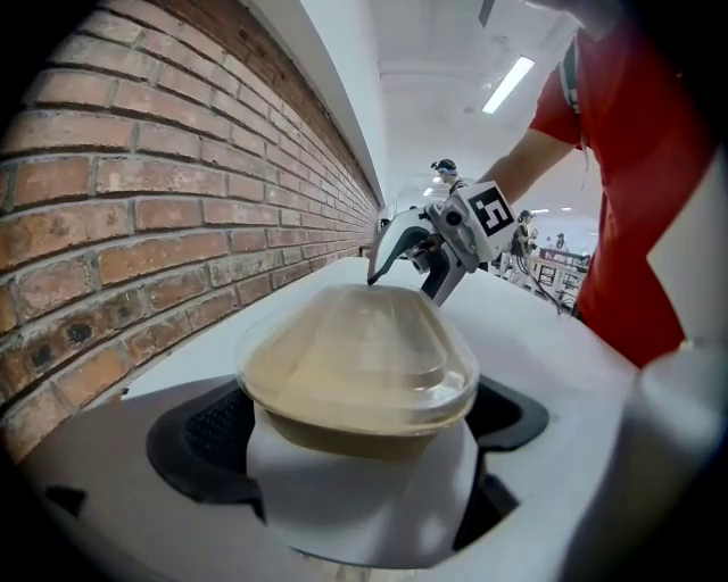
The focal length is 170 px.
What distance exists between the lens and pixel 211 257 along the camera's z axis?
10.22 inches

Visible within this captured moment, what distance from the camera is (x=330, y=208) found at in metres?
0.841

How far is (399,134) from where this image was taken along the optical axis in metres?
2.592

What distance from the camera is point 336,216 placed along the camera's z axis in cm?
94.0

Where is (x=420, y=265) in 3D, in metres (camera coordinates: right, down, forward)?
(0.087, -0.042, 0.259)

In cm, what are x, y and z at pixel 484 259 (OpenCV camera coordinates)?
(15.4, -4.2, 19.3)

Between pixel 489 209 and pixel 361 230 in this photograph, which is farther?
pixel 361 230

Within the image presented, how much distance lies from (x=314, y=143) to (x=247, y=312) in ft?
2.405

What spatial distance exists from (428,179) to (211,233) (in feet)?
13.447

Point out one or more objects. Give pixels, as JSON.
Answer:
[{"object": "brick wall", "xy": [149, 205]}, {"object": "container", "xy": [357, 365]}]

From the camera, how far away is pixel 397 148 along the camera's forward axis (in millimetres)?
2790

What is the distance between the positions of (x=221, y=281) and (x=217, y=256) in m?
0.051

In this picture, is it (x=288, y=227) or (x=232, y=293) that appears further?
(x=288, y=227)

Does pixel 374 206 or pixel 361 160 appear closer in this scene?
pixel 361 160

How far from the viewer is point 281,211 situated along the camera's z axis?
0.463m

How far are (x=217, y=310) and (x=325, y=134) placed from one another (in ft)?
2.889

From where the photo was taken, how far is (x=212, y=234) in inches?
10.04

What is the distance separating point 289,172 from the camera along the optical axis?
0.461 meters
